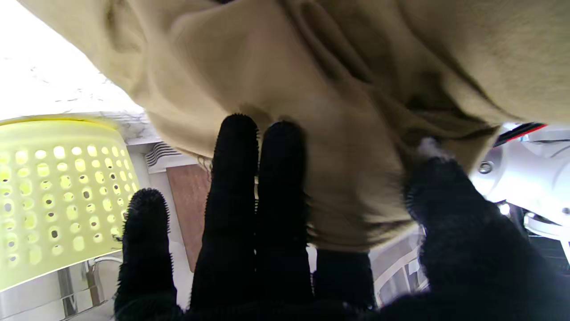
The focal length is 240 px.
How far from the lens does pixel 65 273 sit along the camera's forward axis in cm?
40.3

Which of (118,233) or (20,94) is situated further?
(118,233)

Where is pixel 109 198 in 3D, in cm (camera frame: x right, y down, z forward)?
(-20.7, 4.2, 29.8)

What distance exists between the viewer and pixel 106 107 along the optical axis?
11.52 inches

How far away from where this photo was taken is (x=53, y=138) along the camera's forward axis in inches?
10.82

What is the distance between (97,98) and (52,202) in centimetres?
12.4

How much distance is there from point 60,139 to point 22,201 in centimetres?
7.5

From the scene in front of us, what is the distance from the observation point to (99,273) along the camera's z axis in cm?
42.6

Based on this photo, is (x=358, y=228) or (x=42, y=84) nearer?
(x=358, y=228)

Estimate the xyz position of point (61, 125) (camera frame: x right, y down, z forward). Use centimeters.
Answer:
(-25.5, -4.5, 28.3)

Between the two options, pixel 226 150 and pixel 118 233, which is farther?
pixel 118 233

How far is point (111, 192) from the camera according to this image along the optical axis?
0.303m

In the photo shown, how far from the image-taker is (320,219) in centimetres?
9.4

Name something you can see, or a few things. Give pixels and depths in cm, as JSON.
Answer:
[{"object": "laundry basket", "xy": [53, 187], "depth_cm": 26.5}]

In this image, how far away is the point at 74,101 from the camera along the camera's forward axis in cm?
25.7

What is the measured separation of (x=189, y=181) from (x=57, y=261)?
332 mm

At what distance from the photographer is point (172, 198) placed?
54.7 centimetres

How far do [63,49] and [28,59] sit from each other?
0.028m
